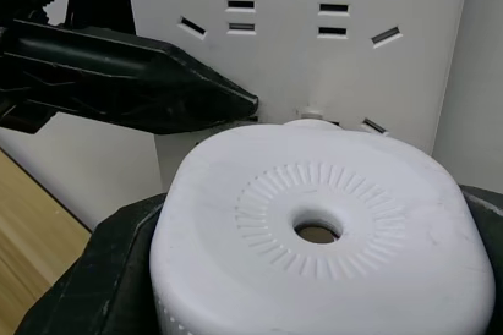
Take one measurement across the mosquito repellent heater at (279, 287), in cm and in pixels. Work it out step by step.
True size ~ 5.2 cm
Opposite edges: (154, 295), (492, 274)
Size in the image = sqrt((492 - 154)**2 + (295 - 274)**2) = 339 px
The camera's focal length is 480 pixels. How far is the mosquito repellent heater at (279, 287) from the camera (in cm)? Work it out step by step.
Depth = focal length * true size / size in the image = 480 * 5.2 / 339 = 7.4 cm
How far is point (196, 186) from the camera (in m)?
0.09
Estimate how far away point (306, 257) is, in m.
0.07
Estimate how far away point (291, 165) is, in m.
0.09
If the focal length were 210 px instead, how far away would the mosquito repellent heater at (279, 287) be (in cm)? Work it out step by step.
Depth = focal length * true size / size in the image = 210 * 5.2 / 339 = 3.2 cm
